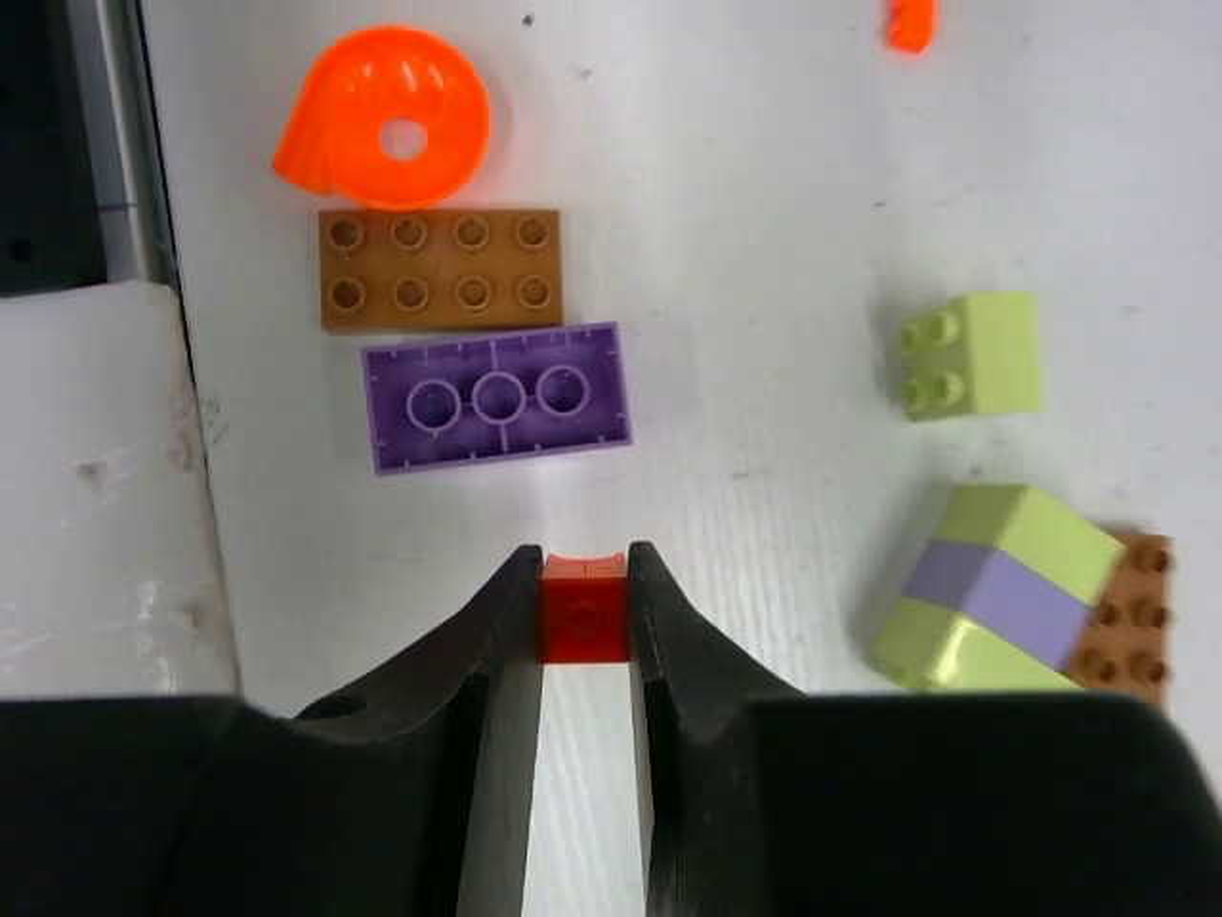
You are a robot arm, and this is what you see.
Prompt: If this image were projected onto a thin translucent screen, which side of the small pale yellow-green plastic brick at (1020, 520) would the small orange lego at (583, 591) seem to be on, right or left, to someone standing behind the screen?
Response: right

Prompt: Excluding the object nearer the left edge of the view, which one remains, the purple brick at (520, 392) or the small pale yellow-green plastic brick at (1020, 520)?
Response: the small pale yellow-green plastic brick

